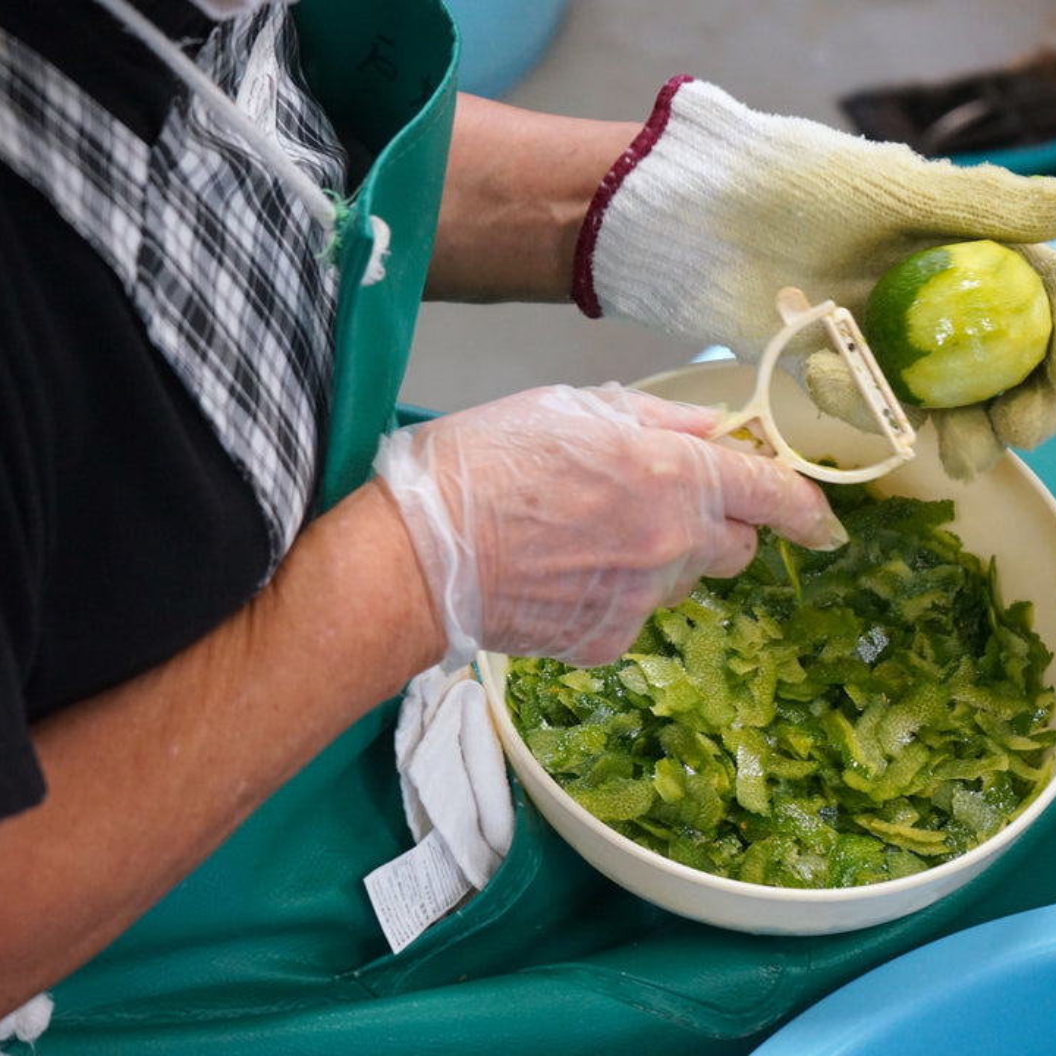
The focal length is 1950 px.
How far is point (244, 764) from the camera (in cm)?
63.9
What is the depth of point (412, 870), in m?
0.776
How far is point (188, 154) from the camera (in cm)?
62.3
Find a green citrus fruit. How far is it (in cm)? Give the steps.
Pixel: (959, 323)
Endpoints: (871, 351), (1046, 297)
Size in pixels = sqrt((1046 - 871)**2 + (351 - 297)**2) = 183 px
True size ~ 7.0 cm
Distance = focal length * true size / size in pixels = 1950 * 7.0 / 183 = 74.6 cm
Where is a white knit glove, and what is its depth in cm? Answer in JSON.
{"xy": [826, 244], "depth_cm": 81.0}
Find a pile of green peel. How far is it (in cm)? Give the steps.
Pixel: (810, 709)
Endpoints: (539, 760), (1047, 660)
Size in pixels = sqrt((1047 - 539)**2 + (760 - 660)**2) = 518 px
True size ~ 21.8 cm
Distance = focal length * true size / size in pixels = 1950 * 21.8 / 518 = 82.1 cm
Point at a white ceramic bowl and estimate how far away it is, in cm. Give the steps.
Pixel: (984, 534)
Endpoints: (656, 899), (1036, 481)
Size in pixels = sqrt((1036 - 656)**2 + (899 - 481)**2) = 565 px
True size ~ 23.5 cm
Distance = focal length * true size / size in pixels = 1950 * 23.5 / 565 = 81.1 cm
